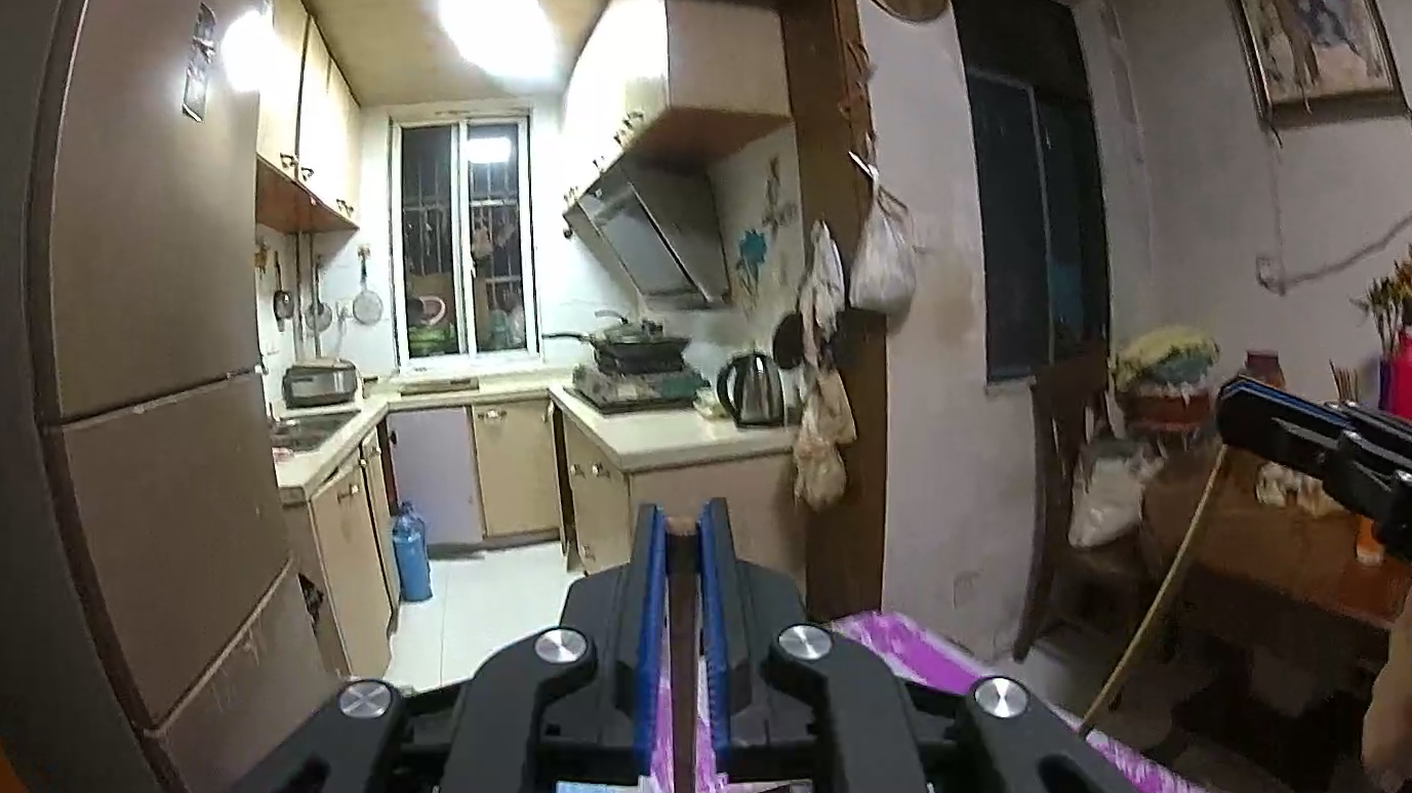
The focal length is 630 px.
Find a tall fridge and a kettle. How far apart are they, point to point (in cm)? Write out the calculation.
Tall fridge: pixel (159, 308), depth ≈ 57.4 cm
Kettle: pixel (750, 387), depth ≈ 179.3 cm
Offset across the image ≈ 84.5 cm
Depth offset = 179.3 - 57.4 = 121.9 cm
Distance = sqrt(offset across the image^2 + depth offset^2) = sqrt(84.5^2 + 121.9^2) = 148.3 cm
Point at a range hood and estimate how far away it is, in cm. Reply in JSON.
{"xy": [651, 226], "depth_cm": 224.9}
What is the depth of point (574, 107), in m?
2.752
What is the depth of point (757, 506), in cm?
167.0
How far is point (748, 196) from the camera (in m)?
2.021
